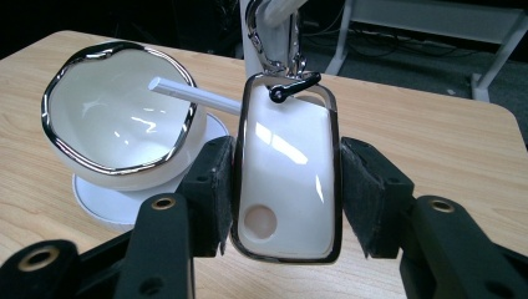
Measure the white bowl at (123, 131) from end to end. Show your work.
Real span ~ 13.0 cm
Endpoints: (69, 60), (180, 172)
Span in pixels = sqrt((180 - 69)**2 + (172 - 60)**2) = 158 px
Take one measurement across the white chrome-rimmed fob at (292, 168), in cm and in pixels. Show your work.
Real span ~ 3.5 cm
Endpoints: (234, 168), (339, 168)
Span in pixels = 339 - 234 = 105 px
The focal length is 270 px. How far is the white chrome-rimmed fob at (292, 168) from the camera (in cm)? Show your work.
Distance from the camera = focal length * real span / span in pixels = 270 * 3.5 / 105 = 9.0 cm
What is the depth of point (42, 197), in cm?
28.0
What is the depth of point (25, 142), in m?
0.34
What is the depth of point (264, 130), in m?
0.10
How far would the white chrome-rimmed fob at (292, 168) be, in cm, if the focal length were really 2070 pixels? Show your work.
Distance from the camera = focal length * real span / span in pixels = 2070 * 3.5 / 105 = 69.0 cm
